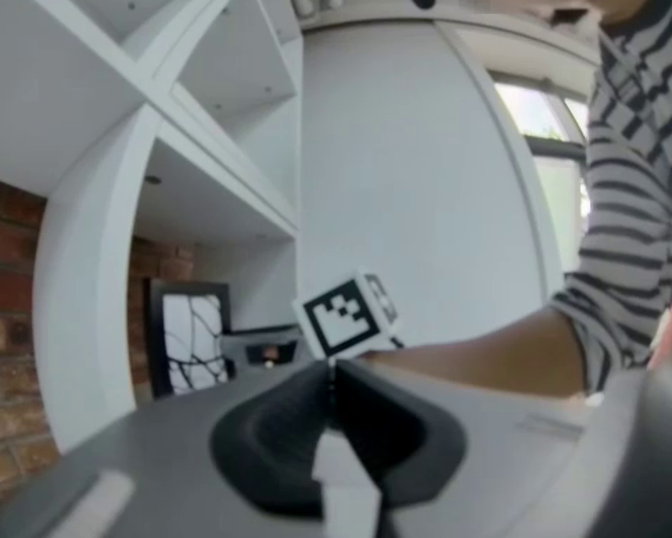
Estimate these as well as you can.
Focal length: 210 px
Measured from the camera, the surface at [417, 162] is 684 mm away.
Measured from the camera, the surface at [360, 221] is 690 mm away.
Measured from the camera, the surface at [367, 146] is 718 mm away.
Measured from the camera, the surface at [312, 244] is 703 mm away.
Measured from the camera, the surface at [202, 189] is 155 mm away.
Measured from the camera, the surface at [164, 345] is 152 mm away.
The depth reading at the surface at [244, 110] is 387 mm.
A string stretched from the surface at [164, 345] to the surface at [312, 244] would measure 577 mm.
